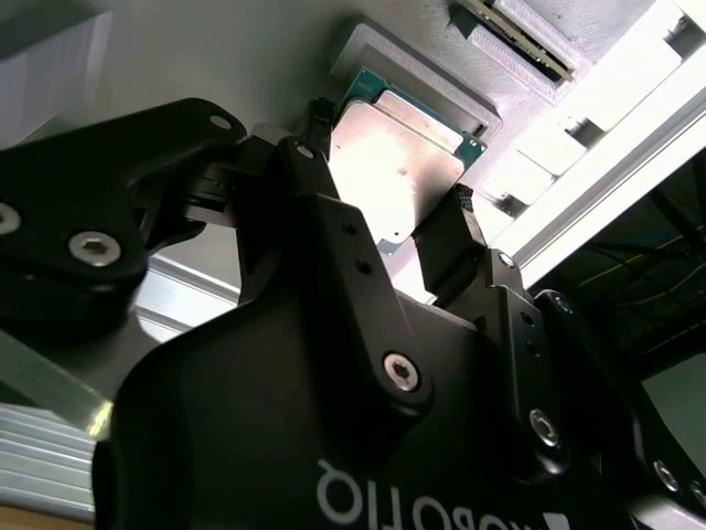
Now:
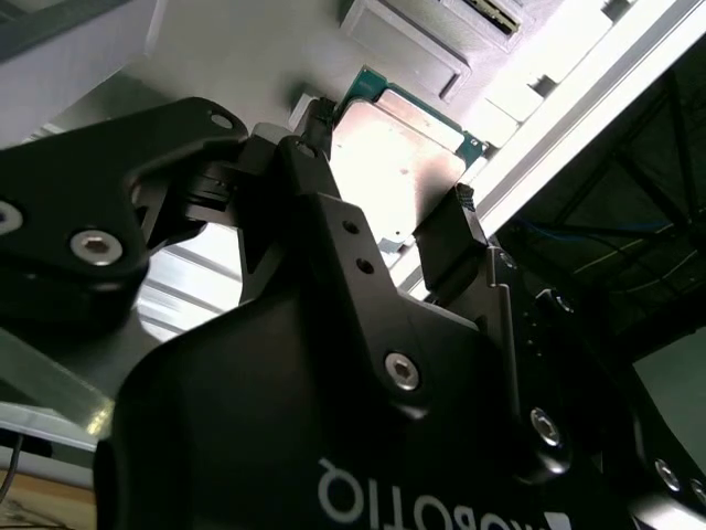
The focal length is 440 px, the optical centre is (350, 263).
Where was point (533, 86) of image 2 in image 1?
[572, 132]
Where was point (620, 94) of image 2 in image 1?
[683, 145]
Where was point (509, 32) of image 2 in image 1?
[557, 79]
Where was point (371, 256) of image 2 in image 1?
on the gripper
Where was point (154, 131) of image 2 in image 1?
on the gripper
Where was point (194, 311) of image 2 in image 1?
hidden
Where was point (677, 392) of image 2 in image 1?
[688, 413]
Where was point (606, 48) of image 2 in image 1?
[670, 90]
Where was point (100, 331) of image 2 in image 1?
on the gripper
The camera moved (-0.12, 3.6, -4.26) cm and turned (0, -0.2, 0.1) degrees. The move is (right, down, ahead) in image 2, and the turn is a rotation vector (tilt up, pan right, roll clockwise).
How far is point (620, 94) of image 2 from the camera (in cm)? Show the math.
Same point in image 1: (683, 145)
Lens distortion: small
Corrected for the turn = (683, 145) rotated by (0, 0.2, -0.1) degrees = (685, 144)
Disparity in x = 685 − 620 = 65 px
Pixels from centre = 685 − 350 = 335 px
Depth = (focal length × move right − pixels from centre × move ahead) / disparity = (440 × (-0.12) − 335 × (-4.26)) / 65 = (-52.8 − (-1427.1)) / 65 = 1374.3 / 65 = 21.1 cm
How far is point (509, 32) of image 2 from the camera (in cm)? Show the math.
Same point in image 1: (557, 79)
Lens distortion: small
Corrected for the turn = (557, 79) rotated by (0, 0.2, -0.1) degrees = (559, 78)
Disparity in x = 559 − 509 = 50 px
Pixels from centre = 559 − 350 = 209 px
Depth = (focal length × move right − pixels from centre × move ahead) / disparity = (440 × (-0.12) − 209 × (-4.26)) / 50 = (-52.8 − (-890.34)) / 50 = 837.54 / 50 = 16.8 cm
